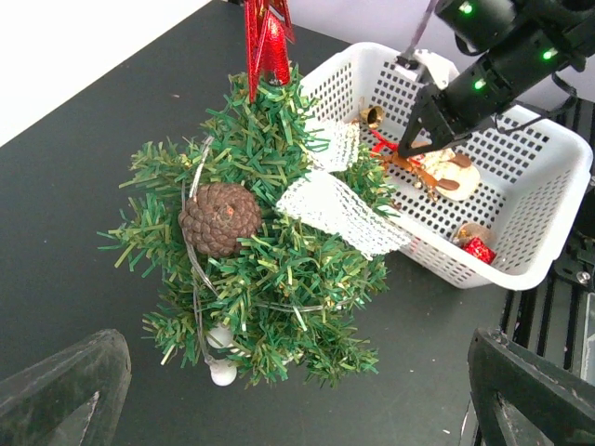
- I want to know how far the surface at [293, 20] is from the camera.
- That's 827 mm.
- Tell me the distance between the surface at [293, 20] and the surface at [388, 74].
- It comes to 396 mm.
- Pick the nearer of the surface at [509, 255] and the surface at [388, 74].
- The surface at [509, 255] is in front.
